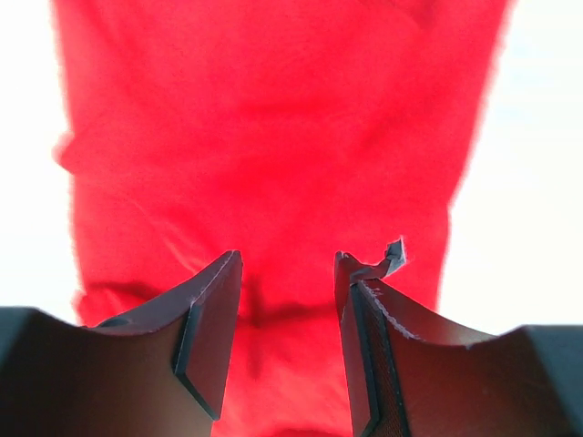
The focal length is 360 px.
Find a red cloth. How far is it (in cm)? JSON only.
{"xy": [290, 132], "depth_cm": 18.6}
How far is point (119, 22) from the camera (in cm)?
18.1
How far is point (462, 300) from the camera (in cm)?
20.6
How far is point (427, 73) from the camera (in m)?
0.169
